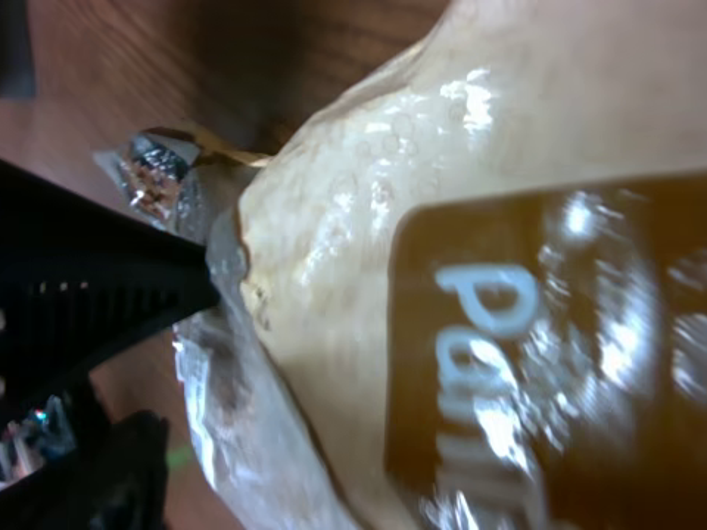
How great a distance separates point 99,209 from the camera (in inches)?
4.87

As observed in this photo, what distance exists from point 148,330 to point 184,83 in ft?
0.350

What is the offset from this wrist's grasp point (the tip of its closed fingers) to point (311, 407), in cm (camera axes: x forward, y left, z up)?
(2.6, 1.8, -0.1)

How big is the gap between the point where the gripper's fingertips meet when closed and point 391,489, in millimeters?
17

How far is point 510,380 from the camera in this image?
87 millimetres

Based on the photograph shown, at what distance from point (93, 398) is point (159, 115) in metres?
0.354

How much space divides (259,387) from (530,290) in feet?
0.265

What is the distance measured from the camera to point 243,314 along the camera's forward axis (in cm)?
13.5

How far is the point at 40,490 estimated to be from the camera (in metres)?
0.068

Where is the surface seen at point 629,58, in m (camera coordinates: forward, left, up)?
(0.074, -0.045, 0.034)

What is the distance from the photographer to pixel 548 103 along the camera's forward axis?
0.086m

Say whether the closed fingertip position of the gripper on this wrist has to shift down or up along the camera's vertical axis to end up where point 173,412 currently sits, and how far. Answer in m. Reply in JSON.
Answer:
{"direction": "down", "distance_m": 0.057}

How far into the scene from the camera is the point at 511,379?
0.285ft

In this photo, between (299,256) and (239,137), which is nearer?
(299,256)

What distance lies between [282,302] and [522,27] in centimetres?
8.4

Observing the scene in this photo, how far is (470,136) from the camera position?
97 mm

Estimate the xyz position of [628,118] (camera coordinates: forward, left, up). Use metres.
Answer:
(0.076, -0.046, 0.025)

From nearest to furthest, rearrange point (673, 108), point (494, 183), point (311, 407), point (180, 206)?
1. point (673, 108)
2. point (494, 183)
3. point (311, 407)
4. point (180, 206)

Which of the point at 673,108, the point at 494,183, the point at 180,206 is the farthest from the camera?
the point at 180,206

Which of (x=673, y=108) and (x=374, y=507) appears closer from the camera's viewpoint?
(x=673, y=108)

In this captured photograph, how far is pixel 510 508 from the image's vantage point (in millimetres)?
86

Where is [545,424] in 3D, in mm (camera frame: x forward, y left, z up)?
(83, -35, -29)

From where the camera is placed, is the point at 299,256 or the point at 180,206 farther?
the point at 180,206

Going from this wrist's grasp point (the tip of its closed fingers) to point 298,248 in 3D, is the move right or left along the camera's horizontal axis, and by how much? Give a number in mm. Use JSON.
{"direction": "left", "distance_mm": 21}

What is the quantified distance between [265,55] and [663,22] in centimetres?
11.8

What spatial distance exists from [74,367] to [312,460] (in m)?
0.068

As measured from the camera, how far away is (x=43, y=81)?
36.1 centimetres
